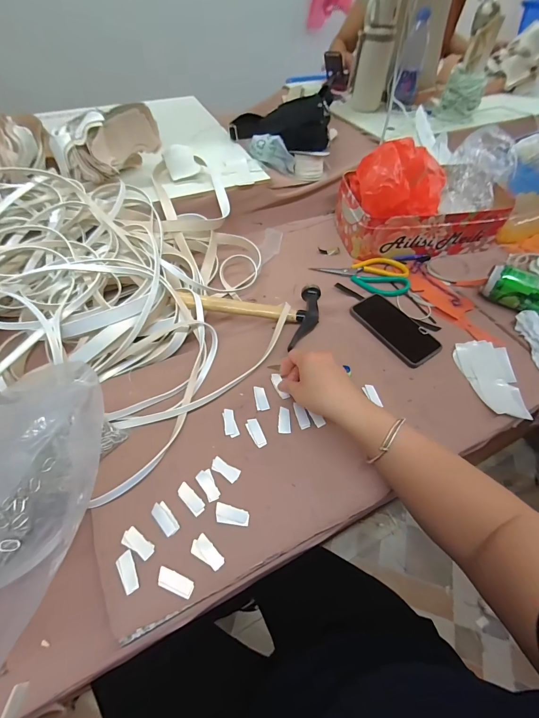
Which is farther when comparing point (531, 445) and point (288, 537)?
point (531, 445)

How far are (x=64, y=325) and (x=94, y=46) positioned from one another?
4.921 ft

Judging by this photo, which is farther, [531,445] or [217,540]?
[531,445]

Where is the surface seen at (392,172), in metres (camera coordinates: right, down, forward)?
(0.215, -0.325, 0.571)

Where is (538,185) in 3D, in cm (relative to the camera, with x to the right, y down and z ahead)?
(60.5, -39.1, 73.5)

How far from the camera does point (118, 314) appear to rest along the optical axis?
46.3cm

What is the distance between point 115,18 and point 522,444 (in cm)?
217.5

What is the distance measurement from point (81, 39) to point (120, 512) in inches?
67.81

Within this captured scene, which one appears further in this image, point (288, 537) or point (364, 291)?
point (364, 291)

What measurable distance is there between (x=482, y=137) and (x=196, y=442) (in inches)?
32.87

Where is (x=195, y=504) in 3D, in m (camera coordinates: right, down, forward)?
(-0.085, 0.167, 0.375)

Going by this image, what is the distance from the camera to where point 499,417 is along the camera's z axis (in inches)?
18.61

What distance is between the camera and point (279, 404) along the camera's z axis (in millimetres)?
455

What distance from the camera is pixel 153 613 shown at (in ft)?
1.042

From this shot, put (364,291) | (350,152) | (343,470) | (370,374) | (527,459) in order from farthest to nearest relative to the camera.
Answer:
(527,459) → (350,152) → (364,291) → (370,374) → (343,470)

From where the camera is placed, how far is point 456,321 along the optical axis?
587 millimetres

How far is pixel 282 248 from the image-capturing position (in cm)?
69.0

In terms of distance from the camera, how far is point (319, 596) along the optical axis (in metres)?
0.556

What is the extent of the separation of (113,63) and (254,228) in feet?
4.074

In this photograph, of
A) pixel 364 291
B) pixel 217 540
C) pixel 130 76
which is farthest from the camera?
pixel 130 76

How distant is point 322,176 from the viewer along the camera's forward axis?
785mm

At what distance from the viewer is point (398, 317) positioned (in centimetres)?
57.9
